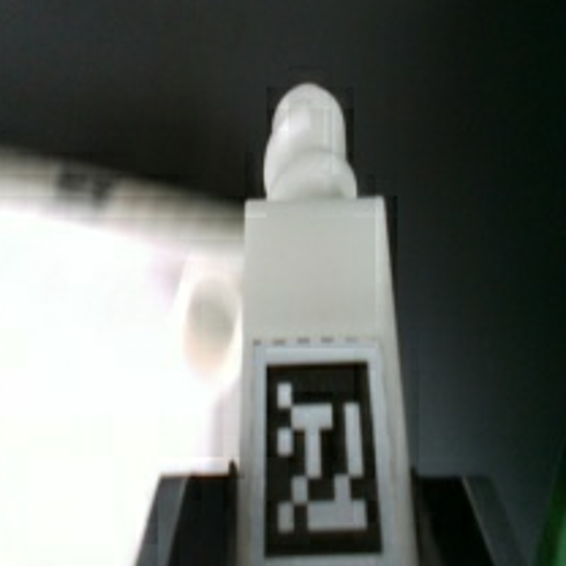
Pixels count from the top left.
Q1. How far is the spot at (531, 205) located from the spot at (197, 115)? Measure in cm. Leave out the unit.
A1. 16

Q2. What distance is the spot at (477, 431) from the camera at? Measure in cm. Leave out the unit.
A2. 23

Q3. Give me the range from the camera to the spot at (197, 115). Measure in cm. Leave out the unit.
A3. 19

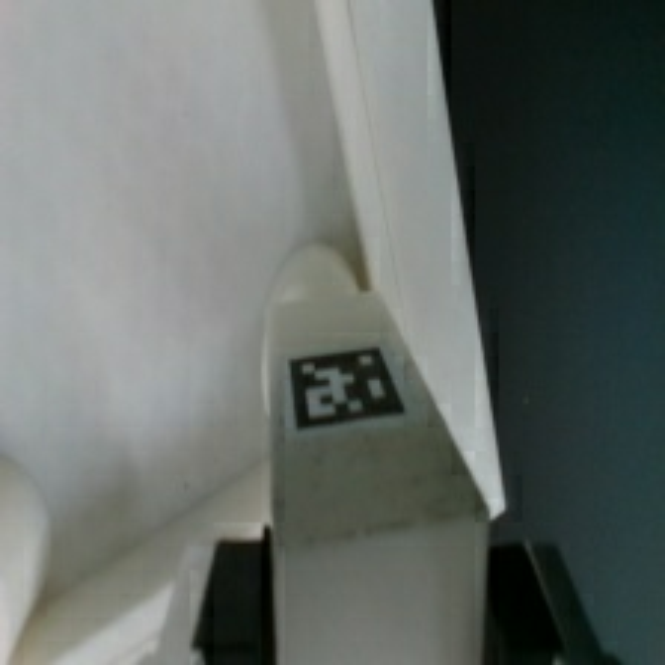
Q4. How far is the spot at (408, 75) located from the spot at (485, 120)? Measure in cm. Leave out the unit.
A4. 4

Q5. What distance is the spot at (408, 75) from the camera at? Measure in cm. Leave out the unit.
A5. 12

Q6. Give me the range from the camera to the spot at (639, 173). Measure in cm. Leave out the unit.
A6. 16

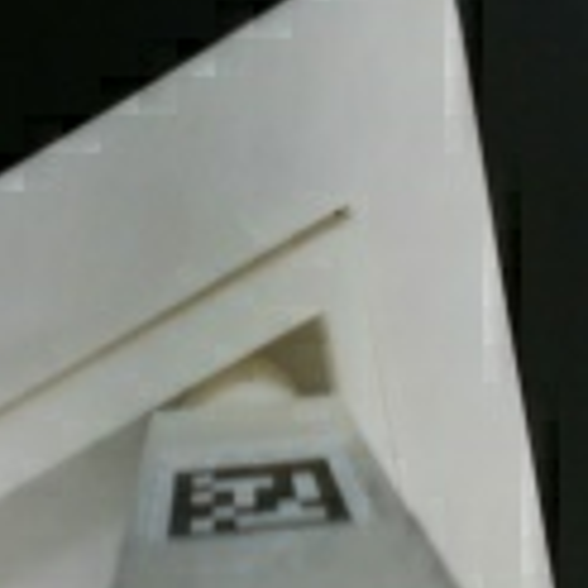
Q7. How far is the spot at (193, 332) located from the spot at (141, 380)? Measure in cm. Leave out the unit.
A7. 1

Q8. What distance is the spot at (298, 365) from the camera at? Measure in cm. Leave out the unit.
A8. 13

Q9. Give me the range from the camera to the spot at (141, 380). Measure in cm. Leave out the unit.
A9. 12

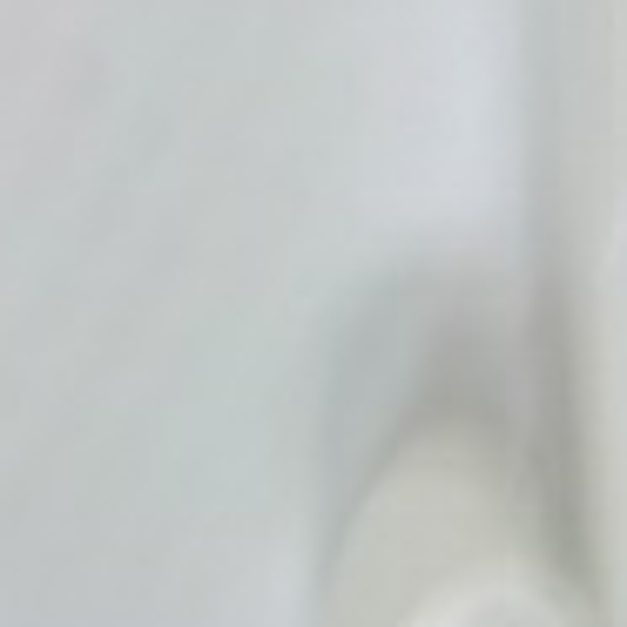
Q10. How far is the spot at (219, 198) located from the spot at (144, 165)? Measure in cm. Leave out the unit.
A10. 1

Q11. What distance is the spot at (144, 165) from the camera at? Measure in cm. Leave out the unit.
A11. 15

Q12. Give me the range from the camera to the spot at (198, 394). Measure in cm. Leave out the unit.
A12. 15

